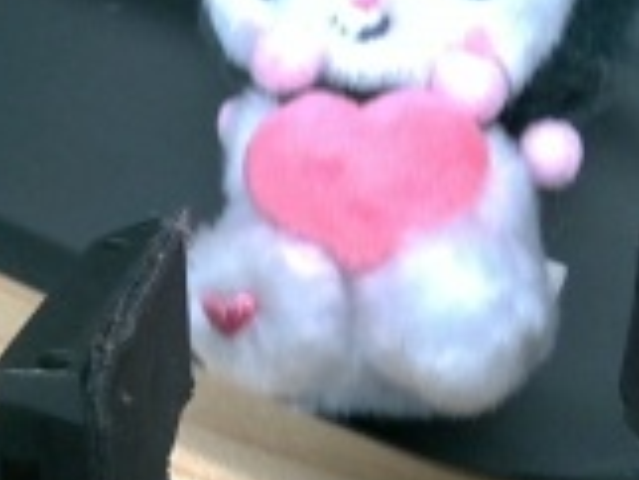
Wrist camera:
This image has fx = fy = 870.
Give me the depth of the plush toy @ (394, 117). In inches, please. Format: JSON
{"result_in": 4}

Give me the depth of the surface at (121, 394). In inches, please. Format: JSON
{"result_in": 3}

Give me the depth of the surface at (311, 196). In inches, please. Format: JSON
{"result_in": 4}

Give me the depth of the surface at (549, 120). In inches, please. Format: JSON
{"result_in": 5}

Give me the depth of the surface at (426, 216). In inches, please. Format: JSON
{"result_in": 4}

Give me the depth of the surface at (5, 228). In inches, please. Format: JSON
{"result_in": 7}

